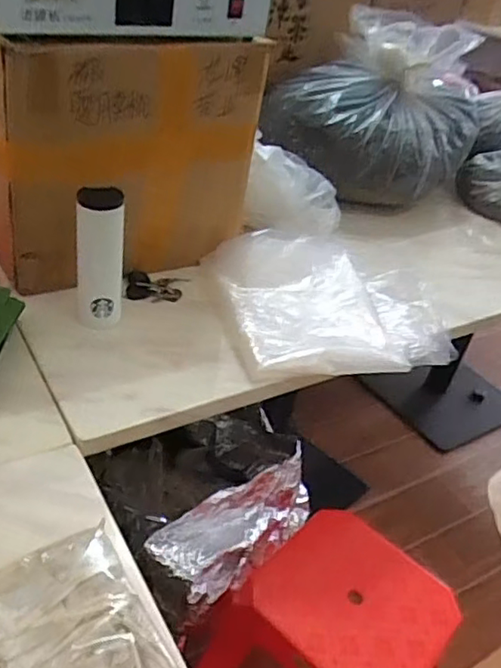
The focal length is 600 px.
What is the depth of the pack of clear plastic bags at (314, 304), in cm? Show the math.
Edge pixels: (204, 262), (456, 353)
Real size ≈ 45.8 cm
Size in the image = √((456 - 204)² + (353 - 262)²) = 268 px
Distance from the camera = focal length × real size / size in the image = 600 × 45.8 / 268 = 102.5 cm
